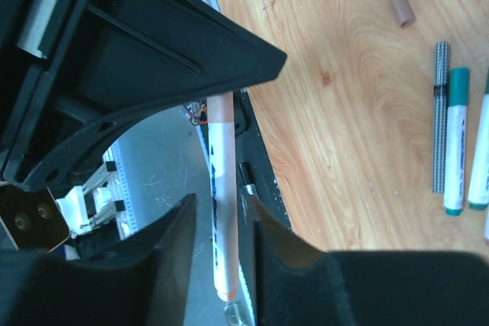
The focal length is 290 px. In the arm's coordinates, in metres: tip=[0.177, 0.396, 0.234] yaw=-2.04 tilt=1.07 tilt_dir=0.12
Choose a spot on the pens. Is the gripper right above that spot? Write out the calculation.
Pens: at (485, 150)
Where the gripper would land: (376, 173)
Error right in the picture ≈ 0.085 m
Error up in the picture ≈ 0.025 m
Picture right, in the arm's axes = (cos(yaw), sin(yaw)) = (cos(-2.04), sin(-2.04)) = (-0.452, -0.892)
Picture up, in the arm's axes = (-sin(yaw), cos(yaw)) = (0.892, -0.452)
Move = error right × picture right + error up × picture up = 0.085 × (-0.452, -0.892) + 0.025 × (0.892, -0.452) = (-0.016, -0.087) m
New position = tip + move = (0.177, 0.396) + (-0.016, -0.087) = (0.161, 0.309) m
Length of the move = √((-0.016)² + (-0.087)²) = 0.088 m
Lined up (within 0.02 m)? 0.088 ≥ 0.02, so no
